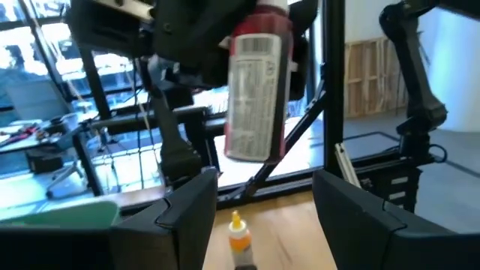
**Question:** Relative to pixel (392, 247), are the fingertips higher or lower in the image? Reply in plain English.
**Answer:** In the image, the fingertips appear higher than pixel (392, 247).

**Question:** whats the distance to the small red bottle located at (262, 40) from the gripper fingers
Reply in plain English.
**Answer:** The Euclidean distance from the gripper fingertips to the small red bottle located at (262, 40) is 7.0 centimetres.

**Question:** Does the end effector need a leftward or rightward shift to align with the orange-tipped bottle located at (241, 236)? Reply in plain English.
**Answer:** To center on the orange-tipped bottle located at (241, 236), the arm must translate left.

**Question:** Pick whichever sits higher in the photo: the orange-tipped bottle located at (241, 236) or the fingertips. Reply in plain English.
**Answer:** In the photo, the fingertips appear higher than the orange-tipped bottle located at (241, 236).

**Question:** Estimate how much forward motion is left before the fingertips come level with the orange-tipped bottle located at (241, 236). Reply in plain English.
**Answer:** In the pointing direction, the distance still to close between the jaws and the orange-tipped bottle located at (241, 236) is 19.8 centimetres.

